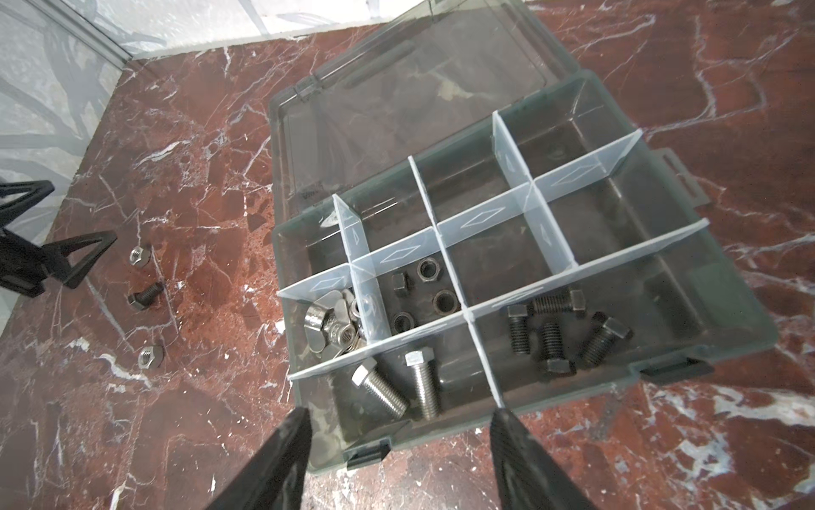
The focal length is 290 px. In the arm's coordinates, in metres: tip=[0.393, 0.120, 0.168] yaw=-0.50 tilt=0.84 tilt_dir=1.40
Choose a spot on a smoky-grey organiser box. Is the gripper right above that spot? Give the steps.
Smoky-grey organiser box: pixel (727, 309)
Where the gripper would land: (457, 381)
Gap right in the picture ≈ 0.168 m
Gap up in the picture ≈ 0.044 m
Picture right, in the arm's axes = (cos(yaw), sin(yaw)) = (cos(-0.50), sin(-0.50)) = (0.878, -0.479)
Picture up, in the arm's axes = (-sin(yaw), cos(yaw)) = (0.479, 0.878)
Move = gap right * picture right + gap up * picture up = 0.168 * (0.878, -0.479) + 0.044 * (0.479, 0.878) = (0.169, -0.042) m
Goal = tip + move = (0.393, 0.120) + (0.169, -0.042) = (0.562, 0.078) m
Distance to move = sqrt(0.169^2 + (-0.042)^2) = 0.174 m
Lined up (within 0.02 m)? 0.174 >= 0.02, so no
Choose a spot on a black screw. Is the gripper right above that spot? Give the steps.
Black screw: pixel (145, 296)
Where the gripper would land: (457, 381)
Gap right in the picture ≈ -0.390 m
Gap up in the picture ≈ 0.088 m
Picture right, in the arm's axes = (cos(yaw), sin(yaw)) = (cos(-0.50), sin(-0.50)) = (0.878, -0.479)
Picture up, in the arm's axes = (-sin(yaw), cos(yaw)) = (0.479, 0.878)
Move = gap right * picture right + gap up * picture up = -0.390 * (0.878, -0.479) + 0.088 * (0.479, 0.878) = (-0.300, 0.264) m
Goal = tip + move = (0.393, 0.120) + (-0.300, 0.264) = (0.093, 0.384) m
Distance to move = sqrt((-0.300)^2 + 0.264^2) = 0.400 m
Lined up (within 0.02 m)? 0.400 >= 0.02, so no
